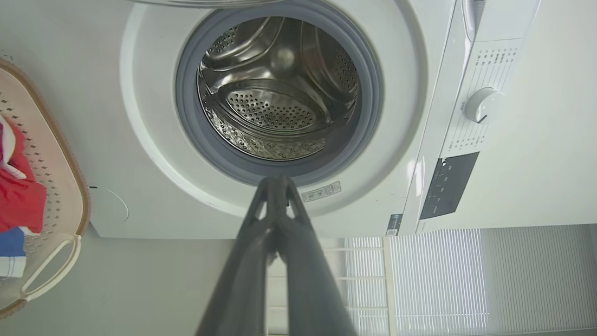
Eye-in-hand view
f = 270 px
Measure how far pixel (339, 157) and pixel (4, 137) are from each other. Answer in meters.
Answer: They're about 0.516m apart.
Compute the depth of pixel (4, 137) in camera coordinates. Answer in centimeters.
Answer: 33.7cm from the camera.
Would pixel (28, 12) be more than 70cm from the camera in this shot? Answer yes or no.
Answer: no
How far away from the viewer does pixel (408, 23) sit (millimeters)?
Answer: Maybe 361mm.
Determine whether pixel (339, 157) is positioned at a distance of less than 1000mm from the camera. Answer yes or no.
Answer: yes
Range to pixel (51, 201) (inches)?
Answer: It's about 16.6in away.
